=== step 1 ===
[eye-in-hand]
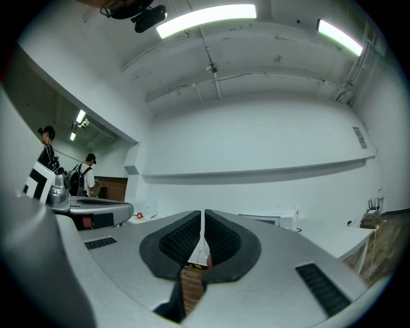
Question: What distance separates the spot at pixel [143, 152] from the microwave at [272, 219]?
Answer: Best guess: 223 cm.

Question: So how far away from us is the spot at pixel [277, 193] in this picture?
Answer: About 111 cm from the camera.

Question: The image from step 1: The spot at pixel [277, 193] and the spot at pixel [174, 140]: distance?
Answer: About 186 cm, straight-line.

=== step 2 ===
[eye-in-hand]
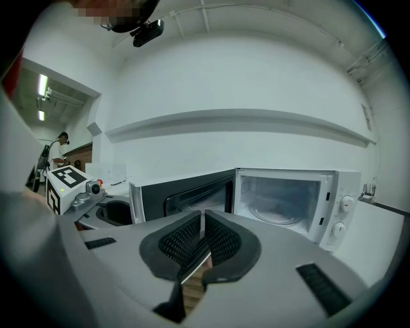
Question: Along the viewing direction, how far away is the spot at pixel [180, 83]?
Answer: It's 83 cm away.

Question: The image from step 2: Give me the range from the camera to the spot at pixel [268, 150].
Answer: Around 84 cm.

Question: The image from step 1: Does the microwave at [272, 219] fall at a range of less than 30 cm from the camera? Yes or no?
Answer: no

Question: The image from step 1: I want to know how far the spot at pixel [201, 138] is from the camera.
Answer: 158 cm, roughly.

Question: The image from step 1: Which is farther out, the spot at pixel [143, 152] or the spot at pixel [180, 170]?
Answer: The spot at pixel [143, 152] is the more distant one.

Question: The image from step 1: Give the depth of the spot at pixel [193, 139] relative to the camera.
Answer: I'd estimate 162 cm.

